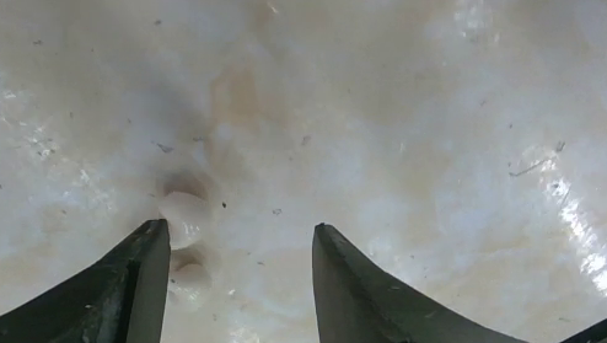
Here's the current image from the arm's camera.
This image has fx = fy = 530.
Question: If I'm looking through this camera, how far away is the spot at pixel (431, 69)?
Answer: 17.7 cm.

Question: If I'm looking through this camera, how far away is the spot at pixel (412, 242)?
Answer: 20.8 cm.

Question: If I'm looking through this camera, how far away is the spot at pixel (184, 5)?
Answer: 15.3 cm.

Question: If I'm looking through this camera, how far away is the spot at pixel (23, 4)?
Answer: 14.3 cm.

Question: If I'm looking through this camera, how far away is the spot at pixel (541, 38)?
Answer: 17.9 cm.

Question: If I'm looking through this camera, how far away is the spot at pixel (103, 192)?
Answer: 17.4 cm.

